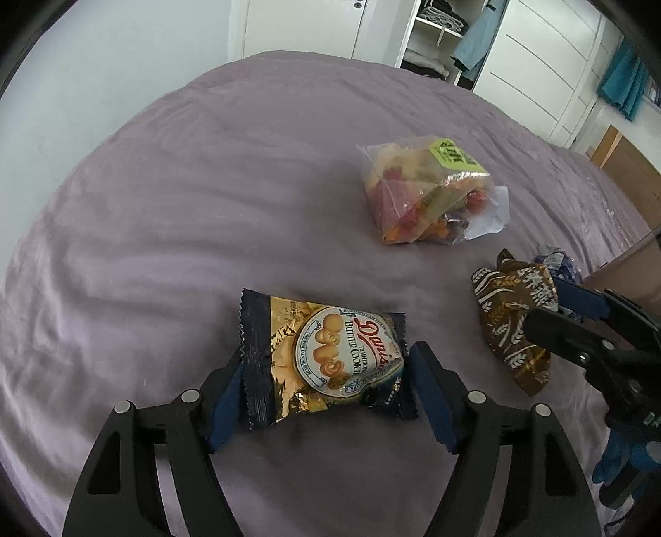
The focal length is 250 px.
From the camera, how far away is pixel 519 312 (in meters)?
0.106

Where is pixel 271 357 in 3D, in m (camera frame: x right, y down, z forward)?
(-0.020, 0.026, 0.082)

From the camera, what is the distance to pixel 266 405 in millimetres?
75

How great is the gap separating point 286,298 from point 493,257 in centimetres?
15.0

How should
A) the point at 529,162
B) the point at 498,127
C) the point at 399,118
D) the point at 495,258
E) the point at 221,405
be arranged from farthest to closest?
the point at 498,127, the point at 529,162, the point at 399,118, the point at 495,258, the point at 221,405

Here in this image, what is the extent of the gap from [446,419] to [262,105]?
31.4 centimetres

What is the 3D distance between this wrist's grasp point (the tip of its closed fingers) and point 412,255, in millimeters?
70

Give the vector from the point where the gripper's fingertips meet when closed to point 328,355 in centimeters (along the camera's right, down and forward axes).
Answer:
(0.0, -0.8, -4.3)

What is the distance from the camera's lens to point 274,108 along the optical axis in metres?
0.232

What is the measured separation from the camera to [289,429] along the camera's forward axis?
0.082 m

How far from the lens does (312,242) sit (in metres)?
0.131

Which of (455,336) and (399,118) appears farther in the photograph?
(399,118)

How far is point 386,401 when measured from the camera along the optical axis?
0.293 ft

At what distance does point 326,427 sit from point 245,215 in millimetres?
113

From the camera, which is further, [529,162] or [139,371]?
[529,162]

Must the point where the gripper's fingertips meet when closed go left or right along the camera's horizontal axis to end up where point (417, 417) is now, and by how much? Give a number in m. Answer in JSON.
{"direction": "right", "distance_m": 0.036}

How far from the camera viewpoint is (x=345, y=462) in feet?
0.251

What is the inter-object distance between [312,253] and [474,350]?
3.88 inches

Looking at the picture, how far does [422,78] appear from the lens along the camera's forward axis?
0.601 meters

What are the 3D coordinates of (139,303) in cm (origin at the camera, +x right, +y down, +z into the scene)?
(-8.6, 1.1, 9.1)

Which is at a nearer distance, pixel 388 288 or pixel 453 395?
pixel 453 395

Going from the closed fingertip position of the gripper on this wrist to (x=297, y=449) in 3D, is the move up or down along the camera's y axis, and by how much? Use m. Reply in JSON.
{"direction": "down", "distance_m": 0.026}

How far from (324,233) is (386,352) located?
72 mm

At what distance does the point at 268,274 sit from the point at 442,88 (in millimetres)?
827

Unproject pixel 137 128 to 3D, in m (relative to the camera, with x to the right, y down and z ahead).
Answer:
(-0.208, -0.164, 0.180)

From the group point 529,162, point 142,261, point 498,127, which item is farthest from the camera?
point 498,127

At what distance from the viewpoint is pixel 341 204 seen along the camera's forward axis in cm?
15.2
